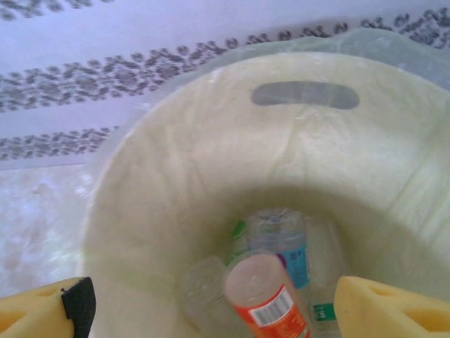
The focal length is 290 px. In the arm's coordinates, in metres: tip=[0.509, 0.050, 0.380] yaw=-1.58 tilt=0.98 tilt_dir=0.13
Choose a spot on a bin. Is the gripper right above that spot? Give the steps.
Bin: at (330, 126)
Going straight down, the gripper lands at: (257, 324)
Gap right in the picture ~ 0.085 m
Gap up in the picture ~ 0.162 m
Picture right, in the arm's axes = (cos(yaw), sin(yaw)) = (cos(-1.58), sin(-1.58)) = (-0.009, -1.000)
Picture up, in the arm's axes = (-sin(yaw), cos(yaw)) = (1.000, -0.009)
Move = gap right * picture right + gap up * picture up = 0.085 * (-0.009, -1.000) + 0.162 * (1.000, -0.009) = (0.161, -0.086) m
Target = tip + move = (0.509, 0.050) + (0.161, -0.086) = (0.670, -0.036) m
Distance to move = sqrt(0.161**2 + (-0.086)**2) = 0.183 m
Lined up (within 0.02 m)? 0.183 >= 0.02, so no
